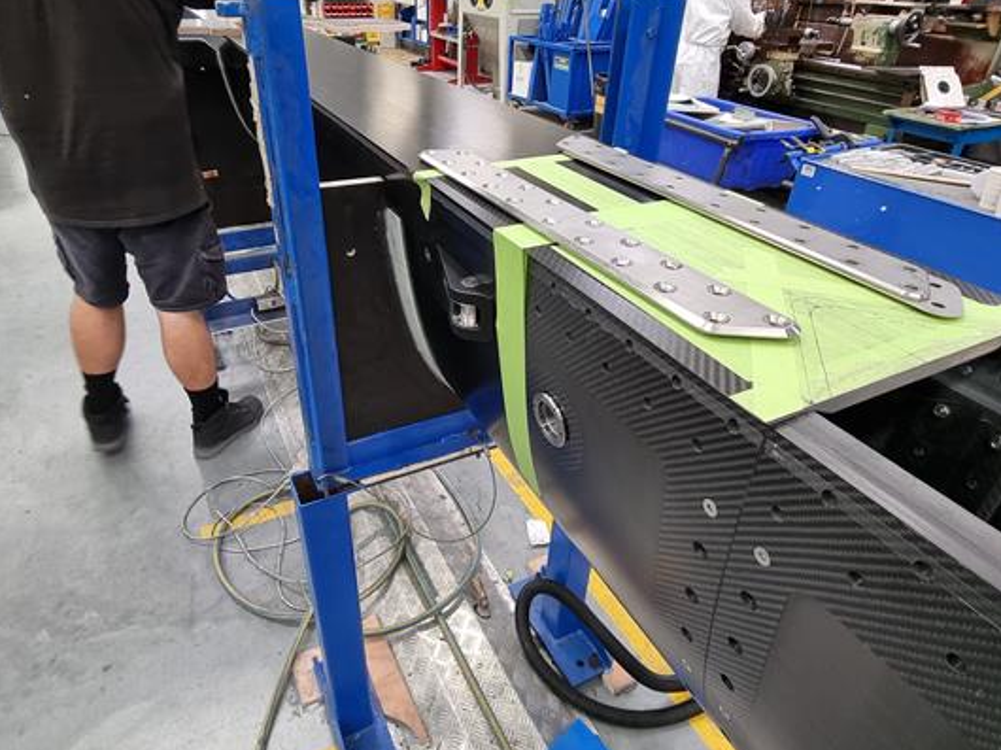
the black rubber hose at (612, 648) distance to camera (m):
1.38
